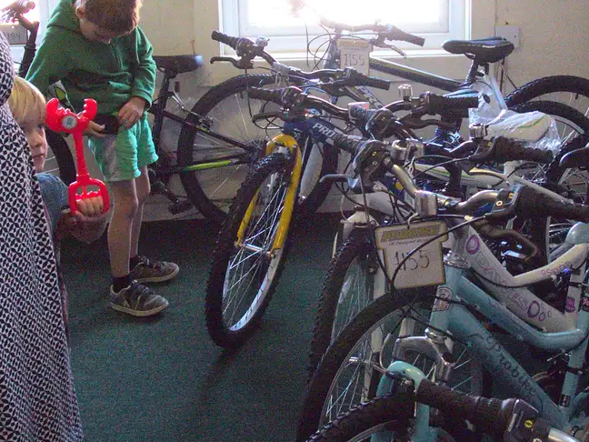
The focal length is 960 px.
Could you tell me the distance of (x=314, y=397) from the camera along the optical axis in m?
1.93

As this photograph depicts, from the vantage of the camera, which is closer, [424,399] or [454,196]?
[424,399]

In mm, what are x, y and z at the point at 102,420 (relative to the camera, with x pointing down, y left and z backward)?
(545, 527, -2760)

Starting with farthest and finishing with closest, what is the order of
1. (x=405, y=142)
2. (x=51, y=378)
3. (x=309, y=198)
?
1. (x=309, y=198)
2. (x=405, y=142)
3. (x=51, y=378)

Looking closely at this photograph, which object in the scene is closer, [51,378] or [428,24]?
[51,378]

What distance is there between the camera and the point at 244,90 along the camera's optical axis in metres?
3.65

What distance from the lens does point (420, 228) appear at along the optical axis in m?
1.79

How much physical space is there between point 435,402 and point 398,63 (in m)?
2.83

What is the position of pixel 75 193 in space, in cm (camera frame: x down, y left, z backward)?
(-6, 47, -209)

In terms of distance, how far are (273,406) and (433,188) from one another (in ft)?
2.77

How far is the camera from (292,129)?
2.75 meters

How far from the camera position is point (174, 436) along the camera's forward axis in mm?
2657

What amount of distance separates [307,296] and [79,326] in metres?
0.78

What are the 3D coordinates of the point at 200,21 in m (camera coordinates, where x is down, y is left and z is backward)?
(-0.84, 0.39, -4.00)

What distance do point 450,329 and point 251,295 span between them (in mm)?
1328

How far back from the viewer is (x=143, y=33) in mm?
3517

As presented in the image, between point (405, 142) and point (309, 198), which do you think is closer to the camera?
point (405, 142)

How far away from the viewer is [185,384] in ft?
9.53

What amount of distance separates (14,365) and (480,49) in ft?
8.10

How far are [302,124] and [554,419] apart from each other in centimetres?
92

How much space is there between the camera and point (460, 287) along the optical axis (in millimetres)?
1969

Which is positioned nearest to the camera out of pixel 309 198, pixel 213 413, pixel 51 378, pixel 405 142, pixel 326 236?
pixel 51 378

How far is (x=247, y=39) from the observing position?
3.22 metres
